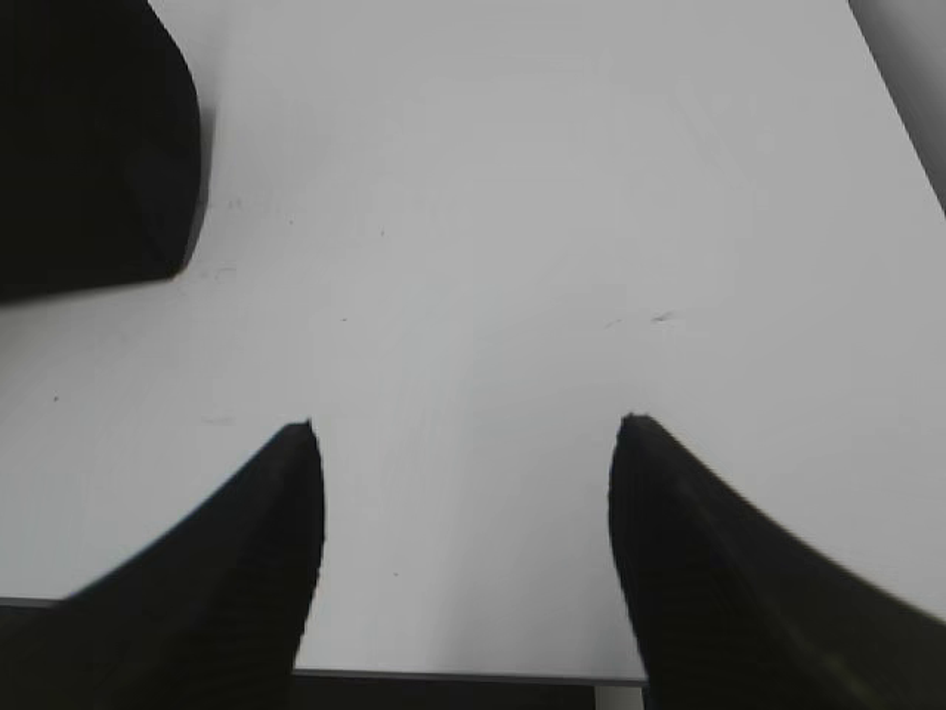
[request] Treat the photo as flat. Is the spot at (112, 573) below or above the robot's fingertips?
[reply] Below.
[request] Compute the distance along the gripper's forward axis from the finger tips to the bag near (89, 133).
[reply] Approximately 0.259 m.
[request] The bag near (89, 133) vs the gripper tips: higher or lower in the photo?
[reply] Higher.
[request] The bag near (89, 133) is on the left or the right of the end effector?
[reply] left
